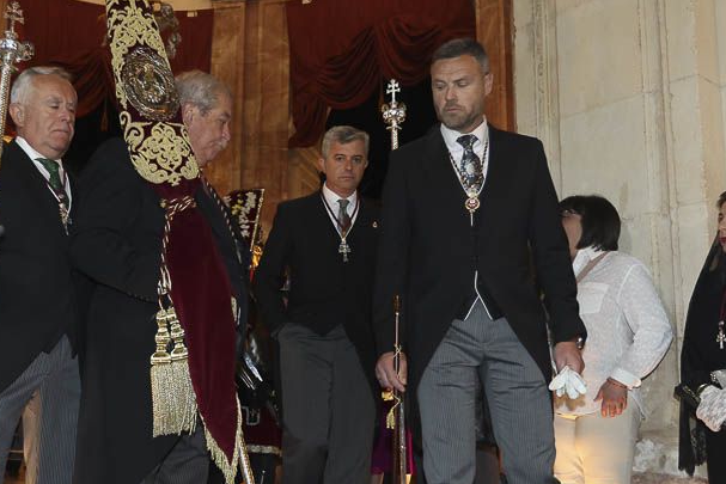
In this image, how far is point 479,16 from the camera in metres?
8.96

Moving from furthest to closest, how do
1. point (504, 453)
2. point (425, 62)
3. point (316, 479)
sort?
point (425, 62)
point (316, 479)
point (504, 453)

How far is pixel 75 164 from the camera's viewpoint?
10.8 metres

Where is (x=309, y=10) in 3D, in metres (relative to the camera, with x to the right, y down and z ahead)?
(-0.72, -2.96, 10.80)

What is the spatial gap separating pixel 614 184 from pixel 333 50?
22.4ft

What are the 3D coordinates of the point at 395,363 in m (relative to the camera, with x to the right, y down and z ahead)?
(0.10, 0.41, 2.82)

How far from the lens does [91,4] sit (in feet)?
35.3

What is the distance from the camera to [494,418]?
2.75 meters

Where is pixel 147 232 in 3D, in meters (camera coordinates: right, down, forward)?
(-0.63, -0.03, 2.37)

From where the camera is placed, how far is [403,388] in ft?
9.33

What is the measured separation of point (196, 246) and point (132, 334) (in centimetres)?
33

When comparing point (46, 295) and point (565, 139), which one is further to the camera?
point (565, 139)

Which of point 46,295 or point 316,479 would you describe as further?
point 316,479

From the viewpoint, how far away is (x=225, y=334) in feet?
8.02

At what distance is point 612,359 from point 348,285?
3.72 feet

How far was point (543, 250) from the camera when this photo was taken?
2849mm

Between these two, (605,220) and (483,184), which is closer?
(483,184)

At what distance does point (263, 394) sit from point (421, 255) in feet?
4.11

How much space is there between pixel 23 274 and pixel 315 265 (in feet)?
5.66

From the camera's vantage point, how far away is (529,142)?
293 cm

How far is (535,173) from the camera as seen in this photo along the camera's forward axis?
2872mm

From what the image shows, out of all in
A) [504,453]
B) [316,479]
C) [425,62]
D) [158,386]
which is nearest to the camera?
[158,386]

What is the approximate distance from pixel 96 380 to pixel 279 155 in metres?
8.56
